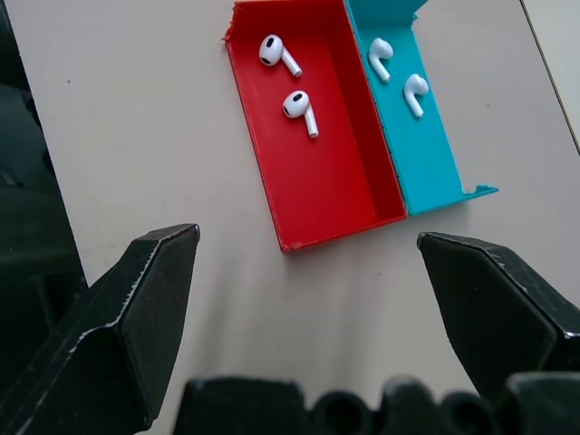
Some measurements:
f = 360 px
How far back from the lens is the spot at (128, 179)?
Maybe 7.9 in.
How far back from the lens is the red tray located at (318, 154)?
Maybe 9.1 in.
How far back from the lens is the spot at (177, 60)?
Maybe 8.6 in.
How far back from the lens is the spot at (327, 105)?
Maybe 9.4 in.
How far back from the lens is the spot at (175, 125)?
Maybe 8.4 in.
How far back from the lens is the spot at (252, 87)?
Maybe 8.9 in.
